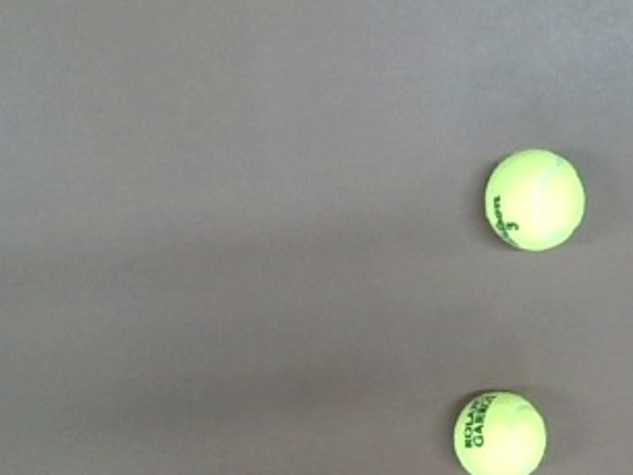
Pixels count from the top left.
Input: please estimate depth for point [71, 249]
Report lengths in centimetres. Answer in JSON.
Output: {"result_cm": 62.8}
Input: Range to point [25, 237]? Report lengths in centimetres. Answer in JSON.
Output: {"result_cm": 63.1}
Input: Is the camera more than 40 centimeters away from point [235, 451]? Answer in JSON.
Output: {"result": true}
Input: From this vantage point, how far off is point [173, 438]? Report lengths in centimetres. Answer in JSON.
Output: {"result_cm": 64.1}
Input: Next, the distance between point [235, 451] and point [173, 438]. Report lengths in centimetres. Answer in JSON.
Output: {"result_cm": 5.0}
Input: what is distance between point [71, 249] and point [25, 237]
Report lengths in centimetres. Answer in JSON.
Output: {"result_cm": 3.4}
Input: If I drew a straight line from point [484, 266] to point [370, 337], how long would it be? Report lengths in centimetres. Answer in JSON.
Output: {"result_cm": 10.1}
Input: does the camera sit more than 45 centimeters from point [370, 337]
Answer in JSON.
Output: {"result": true}
